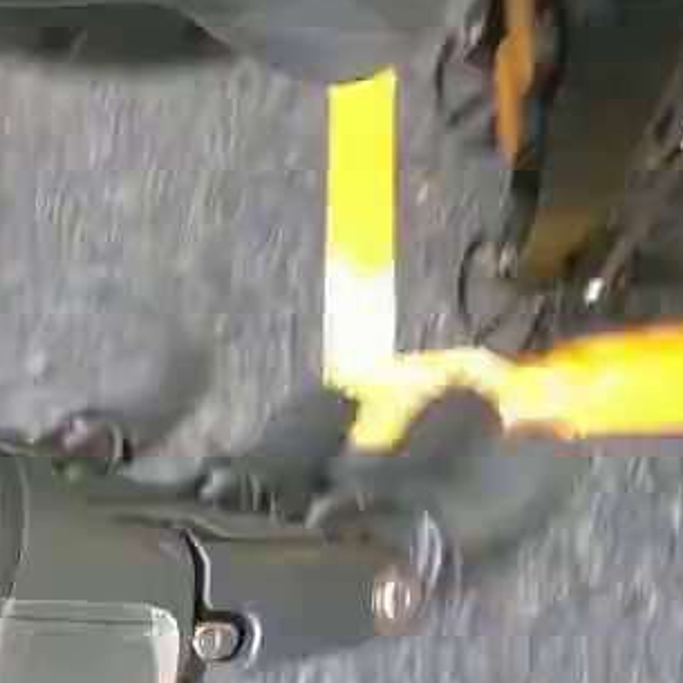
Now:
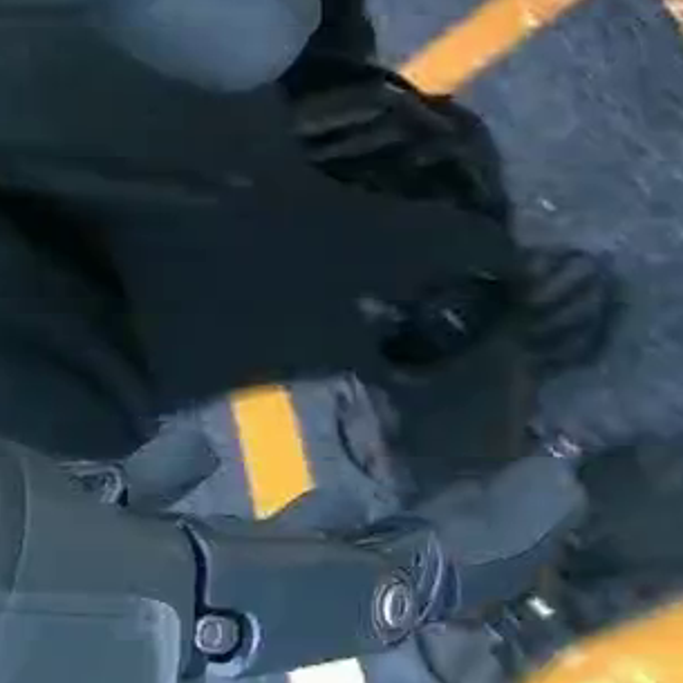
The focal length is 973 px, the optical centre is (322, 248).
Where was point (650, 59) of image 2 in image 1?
out of view
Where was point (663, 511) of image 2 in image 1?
out of view
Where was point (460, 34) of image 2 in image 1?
out of view
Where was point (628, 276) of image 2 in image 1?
out of view
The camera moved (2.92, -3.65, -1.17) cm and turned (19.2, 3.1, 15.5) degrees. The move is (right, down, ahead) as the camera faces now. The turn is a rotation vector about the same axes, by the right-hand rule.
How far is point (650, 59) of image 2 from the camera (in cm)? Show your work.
Same point in image 1: out of view, so can't triangulate
Estimated depth ≈ 73.1 cm
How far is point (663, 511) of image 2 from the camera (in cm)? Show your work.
Same point in image 1: out of view, so can't triangulate
Estimated depth ≈ 58.6 cm
